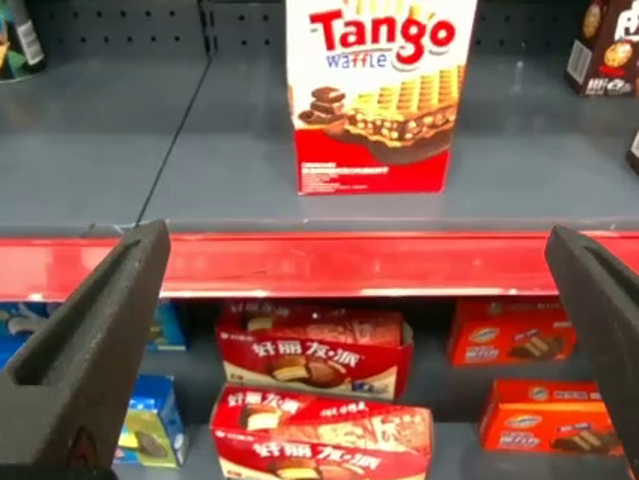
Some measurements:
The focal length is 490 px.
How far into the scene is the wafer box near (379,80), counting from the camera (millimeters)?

285mm

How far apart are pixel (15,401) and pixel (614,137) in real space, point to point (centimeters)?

43.7cm

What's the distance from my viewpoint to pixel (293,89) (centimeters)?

28.7cm

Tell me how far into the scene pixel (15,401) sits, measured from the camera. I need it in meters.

0.071m

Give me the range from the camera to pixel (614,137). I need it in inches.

15.4in

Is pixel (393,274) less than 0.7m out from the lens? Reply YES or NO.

YES

